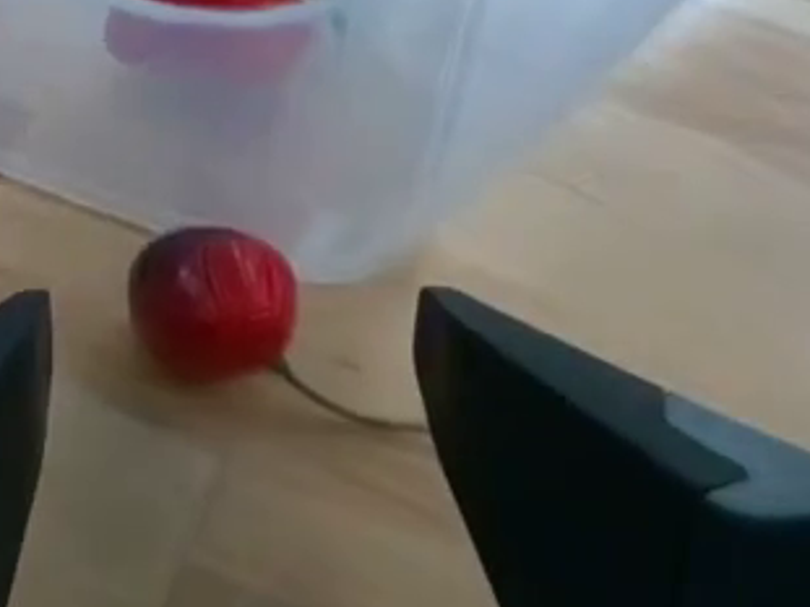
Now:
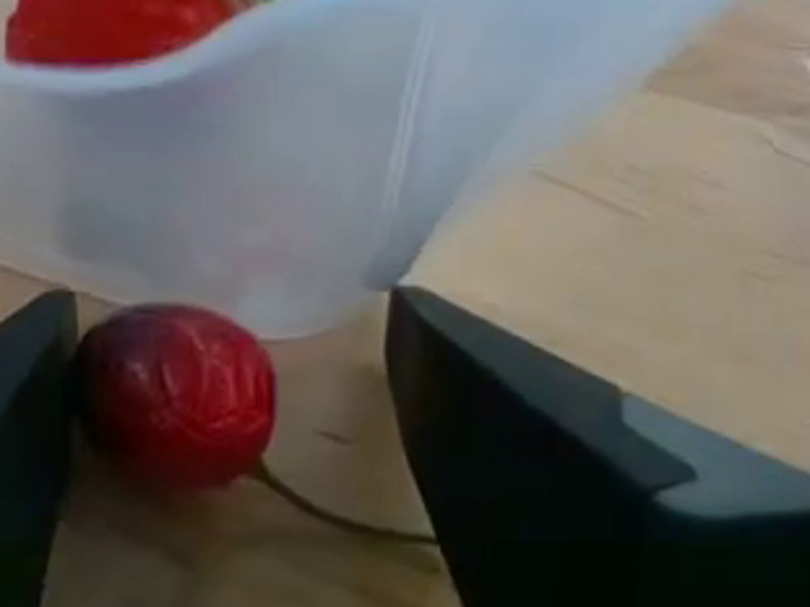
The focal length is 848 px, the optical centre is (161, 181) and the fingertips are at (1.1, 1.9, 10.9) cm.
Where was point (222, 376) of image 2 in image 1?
[257, 281]
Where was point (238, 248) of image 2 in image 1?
[289, 202]
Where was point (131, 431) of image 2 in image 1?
[173, 323]
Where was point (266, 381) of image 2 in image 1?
[291, 293]
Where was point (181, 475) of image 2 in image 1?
[213, 362]
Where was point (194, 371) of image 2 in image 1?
[233, 274]
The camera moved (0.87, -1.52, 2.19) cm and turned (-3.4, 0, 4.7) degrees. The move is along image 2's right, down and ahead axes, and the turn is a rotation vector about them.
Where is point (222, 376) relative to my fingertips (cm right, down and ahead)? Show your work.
Same point in image 1: (257, 281)
Lens distortion: small
Corrected for the turn = (257, 281) rotated by (3.4, 0, -4.7) degrees = (262, 222)
Parallax in y = 222 - 376 = -154 px
Pixels from centre = 222 - 181 = 41 px
Depth = (focal length * move down - pixels from centre * move ahead) / parallax = (848 * (-1.52) - 41 * 2.19) / (-154) = (-1288.96 - 89.79) / (-154) = -1378.75 / (-154) = 9.0 cm
Right of the camera = (x - centre x) * depth / focal length = (222 - 161) * 9.0 / 848 = 0.6 cm
Down from the camera = (y - centre y) * depth / focal length = (376 - 181) * 9.0 / 848 = 2.1 cm
From the fingertips = (right, down, depth) - fingertips = (0.6, 2.1, 9.0) - (1.1, 1.9, 10.9) = (-0.5, 0.2, -1.9) cm
Between the fingers? yes
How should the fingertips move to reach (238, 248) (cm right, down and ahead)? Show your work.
Same point in image 1: (289, 202)
Lens distortion: small
Corrected for the turn = (289, 202) rotated by (3.4, 0, -4.7) degrees = (288, 141)
Parallax in y = 141 - 248 = -107 px
Pixels from centre = 141 - 181 = -40 px
Depth = (focal length * move down - pixels from centre * move ahead) / parallax = (848 * (-1.52) - (-40) * 2.19) / (-107) = (-1288.96 - (-87.6)) / (-107) = -1201.36 / (-107) = 11.2 cm
Right of the camera = (x - centre x) * depth / focal length = (238 - 161) * 11.2 / 848 = 1.0 cm
Down from the camera = (y - centre y) * depth / focal length = (248 - 181) * 11.2 / 848 = 0.9 cm
From the fingertips = (right, down, depth) - fingertips = (1.0, 0.9, 11.2) - (1.1, 1.9, 10.9) = (-0.1, -1.0, 0.3) cm
Between the fingers? maybe
